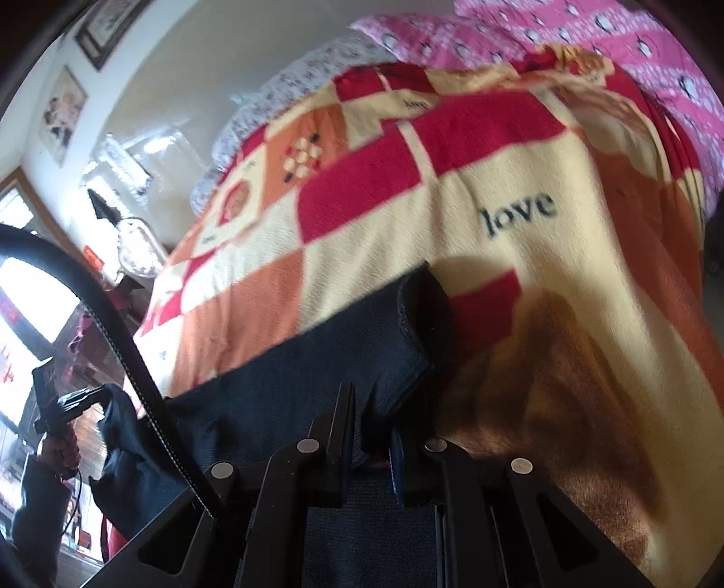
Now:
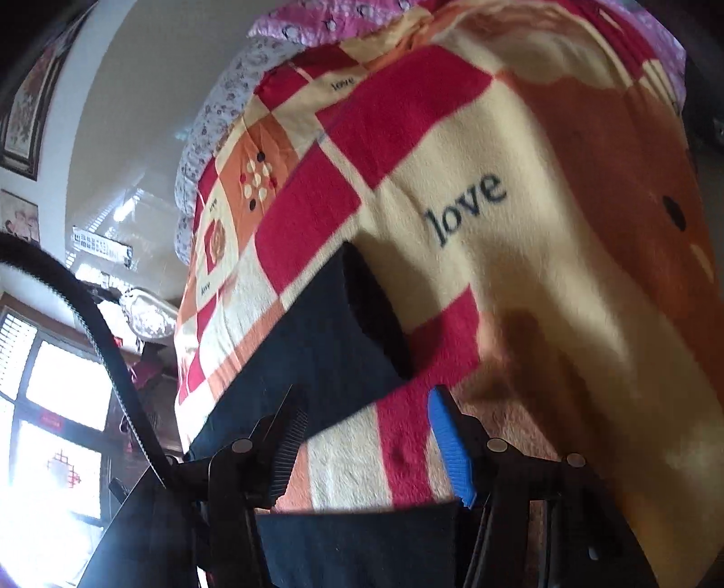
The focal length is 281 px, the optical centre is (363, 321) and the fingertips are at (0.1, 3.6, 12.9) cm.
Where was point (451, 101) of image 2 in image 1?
[528, 134]
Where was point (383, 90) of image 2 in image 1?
[473, 106]
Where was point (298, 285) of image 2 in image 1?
[329, 239]
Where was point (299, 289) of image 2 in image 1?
[329, 243]
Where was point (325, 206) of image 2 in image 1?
[385, 177]
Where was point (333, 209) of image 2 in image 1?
[393, 181]
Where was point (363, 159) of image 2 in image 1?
[437, 150]
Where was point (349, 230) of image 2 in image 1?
[403, 203]
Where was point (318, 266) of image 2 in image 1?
[358, 227]
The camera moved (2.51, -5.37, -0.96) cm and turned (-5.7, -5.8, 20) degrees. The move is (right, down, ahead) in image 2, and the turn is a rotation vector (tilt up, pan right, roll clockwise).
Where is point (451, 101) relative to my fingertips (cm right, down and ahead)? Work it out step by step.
Same point in image 1: (528, 134)
Lens distortion: too large to triangulate
Depth: about 13.7 cm
Right of the camera: about 5.9 cm
Down from the camera: about -14.7 cm
Offset = (right, down, depth) - fingertips = (5.9, -14.7, 13.7) - (0.1, 3.6, 12.9) = (5.8, -18.3, 0.8) cm
If I closed now, would that point be between the fingertips? no
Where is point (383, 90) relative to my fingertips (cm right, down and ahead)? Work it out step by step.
Same point in image 1: (473, 106)
Lens distortion: too large to triangulate
Depth: about 16.5 cm
Right of the camera: about 1.5 cm
Down from the camera: about -18.3 cm
Offset = (right, down, depth) - fingertips = (1.5, -18.3, 16.5) - (0.1, 3.6, 12.9) = (1.4, -21.9, 3.6) cm
If I closed now, would that point be between the fingertips? no
